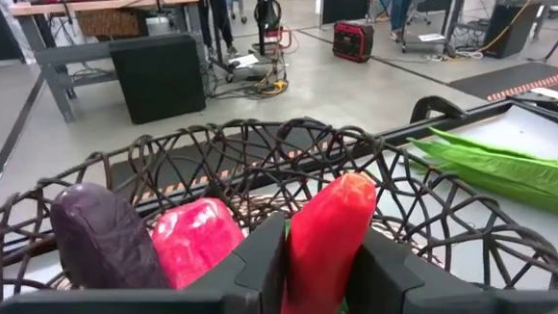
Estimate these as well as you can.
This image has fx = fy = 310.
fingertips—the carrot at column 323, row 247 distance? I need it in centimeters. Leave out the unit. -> 3.0
